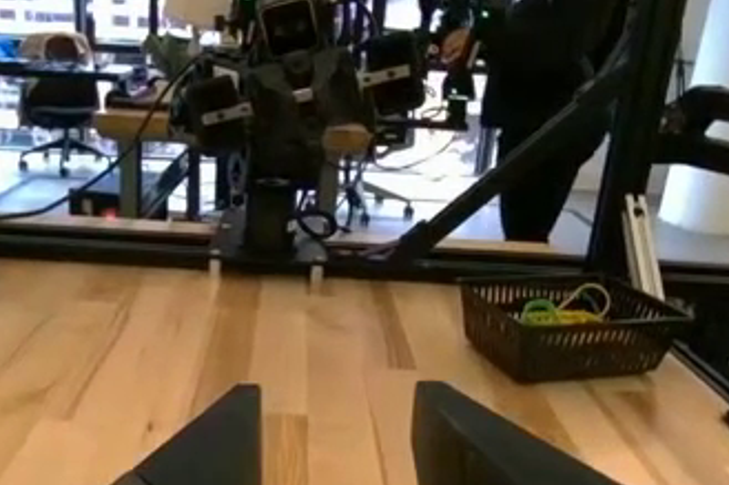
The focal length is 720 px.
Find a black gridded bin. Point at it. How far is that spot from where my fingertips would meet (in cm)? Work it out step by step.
Where the fingertips would meet: pixel (345, 416), depth ~ 11.0 cm
Black gridded bin: pixel (608, 348), depth ~ 56.0 cm
Forward = object depth - fingertip depth = 56.0 - 11.0 = 45.0 cm
Right of the fingertips ~ 24.8 cm
Down from the fingertips ~ 2.6 cm
Straight-line distance = sqrt(forward**2 + right**2 + down**2) = sqrt(45.0**2 + 24.8**2 + 2.6**2) = 51.4 cm
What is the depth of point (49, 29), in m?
4.001
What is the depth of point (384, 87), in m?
0.589
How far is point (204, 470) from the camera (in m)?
0.076
